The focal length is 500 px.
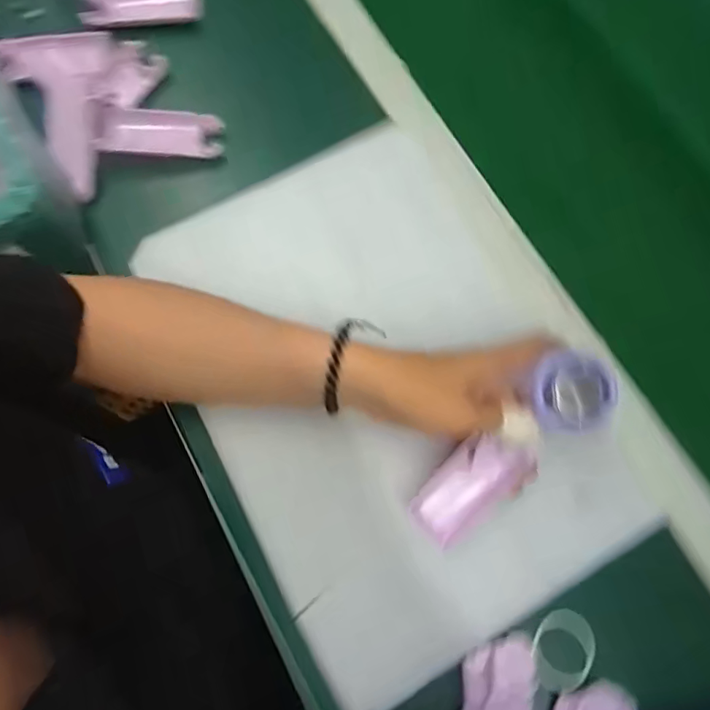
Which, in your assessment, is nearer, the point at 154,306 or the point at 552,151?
the point at 154,306

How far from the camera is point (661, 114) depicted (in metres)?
0.604

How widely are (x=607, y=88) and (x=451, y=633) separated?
24.79 inches

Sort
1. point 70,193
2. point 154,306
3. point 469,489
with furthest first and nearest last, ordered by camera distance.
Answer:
point 70,193 → point 469,489 → point 154,306

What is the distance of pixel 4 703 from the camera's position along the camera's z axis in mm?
171

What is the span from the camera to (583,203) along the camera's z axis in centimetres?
67.7

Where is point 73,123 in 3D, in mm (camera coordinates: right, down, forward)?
(-246, -202, 430)

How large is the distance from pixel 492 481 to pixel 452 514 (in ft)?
0.124

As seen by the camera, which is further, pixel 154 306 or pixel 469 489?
pixel 469 489

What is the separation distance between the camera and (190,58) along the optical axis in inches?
20.23

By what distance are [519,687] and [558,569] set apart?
83 millimetres

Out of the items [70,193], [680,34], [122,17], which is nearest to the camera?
[70,193]

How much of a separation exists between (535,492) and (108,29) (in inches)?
22.54

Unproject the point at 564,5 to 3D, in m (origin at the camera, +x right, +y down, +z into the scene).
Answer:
(0.252, -0.420, 0.602)

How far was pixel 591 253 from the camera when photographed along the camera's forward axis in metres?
0.693

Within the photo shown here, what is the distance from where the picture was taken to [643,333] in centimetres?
67.6

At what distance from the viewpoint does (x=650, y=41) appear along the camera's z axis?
57.4 cm

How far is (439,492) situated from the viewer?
0.367 meters

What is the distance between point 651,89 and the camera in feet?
1.953

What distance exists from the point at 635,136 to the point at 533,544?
1.735 feet

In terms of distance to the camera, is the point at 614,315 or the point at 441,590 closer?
the point at 441,590

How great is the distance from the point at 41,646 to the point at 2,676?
1.4 centimetres

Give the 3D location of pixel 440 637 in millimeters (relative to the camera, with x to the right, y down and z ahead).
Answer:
(59, 197, 349)
